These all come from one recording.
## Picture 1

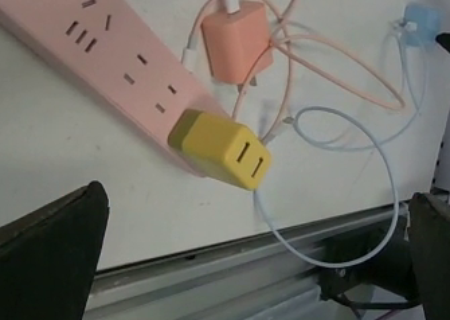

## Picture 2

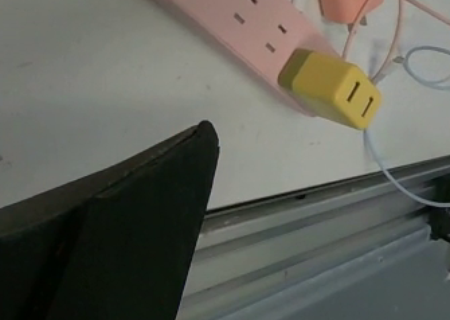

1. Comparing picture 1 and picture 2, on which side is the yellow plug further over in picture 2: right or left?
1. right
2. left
1
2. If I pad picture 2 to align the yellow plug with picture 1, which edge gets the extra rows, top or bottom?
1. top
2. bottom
1
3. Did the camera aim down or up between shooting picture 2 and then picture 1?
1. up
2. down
1
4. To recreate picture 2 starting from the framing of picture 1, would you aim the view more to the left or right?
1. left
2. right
1
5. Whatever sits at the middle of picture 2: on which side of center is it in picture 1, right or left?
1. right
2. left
2
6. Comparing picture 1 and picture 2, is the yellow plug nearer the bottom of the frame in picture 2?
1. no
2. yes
1
